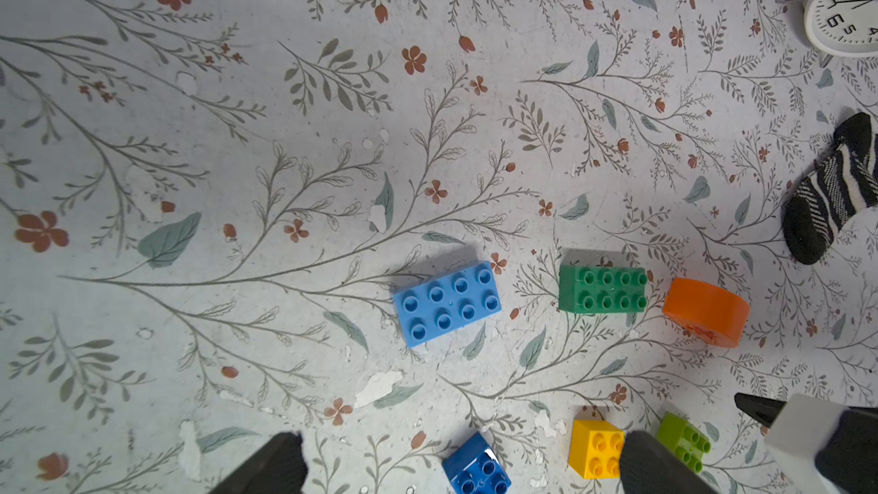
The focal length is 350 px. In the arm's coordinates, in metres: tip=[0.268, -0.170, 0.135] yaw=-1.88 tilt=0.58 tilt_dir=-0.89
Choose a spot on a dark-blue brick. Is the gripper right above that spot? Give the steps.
Dark-blue brick: at (476, 476)
Going straight down, the gripper lands at: (400, 340)
Gap right in the image ≈ 0.046 m
Gap up in the image ≈ -0.081 m
Image right, in the arm's axes = (cos(yaw), sin(yaw)) = (cos(-1.88), sin(-1.88)) = (-0.304, -0.953)
Image up, in the arm's axes = (-sin(yaw), cos(yaw)) = (0.953, -0.304)
Move = gap right × image right + gap up × image up = 0.046 × (-0.304, -0.953) + (-0.081) × (0.953, -0.304) = (-0.091, -0.019) m
Goal = tip + move = (0.268, -0.170) + (-0.091, -0.019) = (0.177, -0.189) m
Distance to move = √((-0.091)² + (-0.019)²) = 0.093 m
Lined up (within 0.02 m)? 0.093 ≥ 0.02, so no
